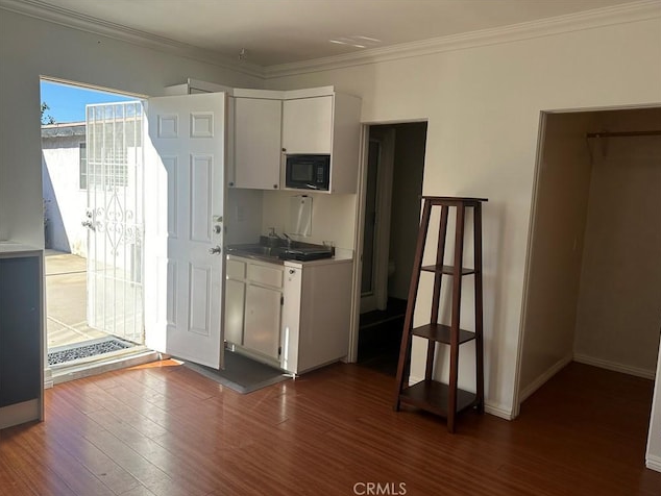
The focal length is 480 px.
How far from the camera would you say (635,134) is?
394cm

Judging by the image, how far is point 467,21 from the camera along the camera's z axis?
2967 mm

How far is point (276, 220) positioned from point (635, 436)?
10.6 feet

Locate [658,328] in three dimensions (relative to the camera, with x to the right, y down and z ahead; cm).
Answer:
(278, 69, 408)

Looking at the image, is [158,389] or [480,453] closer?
[480,453]

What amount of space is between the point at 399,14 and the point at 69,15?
2.13m

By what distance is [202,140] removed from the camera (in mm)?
3508

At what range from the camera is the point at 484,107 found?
3226 mm

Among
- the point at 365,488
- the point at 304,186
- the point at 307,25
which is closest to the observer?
the point at 365,488

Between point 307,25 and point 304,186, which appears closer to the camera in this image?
point 307,25

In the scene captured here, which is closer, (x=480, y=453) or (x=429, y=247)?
(x=480, y=453)

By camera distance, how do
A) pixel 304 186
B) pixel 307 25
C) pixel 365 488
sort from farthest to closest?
pixel 304 186, pixel 307 25, pixel 365 488

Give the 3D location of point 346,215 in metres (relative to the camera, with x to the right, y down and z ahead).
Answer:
(0.14, -0.28, 4.07)

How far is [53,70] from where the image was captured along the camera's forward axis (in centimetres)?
315

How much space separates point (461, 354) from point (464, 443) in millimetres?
669

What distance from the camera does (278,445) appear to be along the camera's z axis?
9.02 feet

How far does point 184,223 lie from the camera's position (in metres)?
3.67

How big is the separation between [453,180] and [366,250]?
1.85m

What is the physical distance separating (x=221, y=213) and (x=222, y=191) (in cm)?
16

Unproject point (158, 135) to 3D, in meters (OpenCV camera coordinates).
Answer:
(-1.33, -0.87, 3.74)

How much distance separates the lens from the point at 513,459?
108 inches

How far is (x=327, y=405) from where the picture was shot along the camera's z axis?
330 centimetres

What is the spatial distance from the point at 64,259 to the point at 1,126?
4.72m
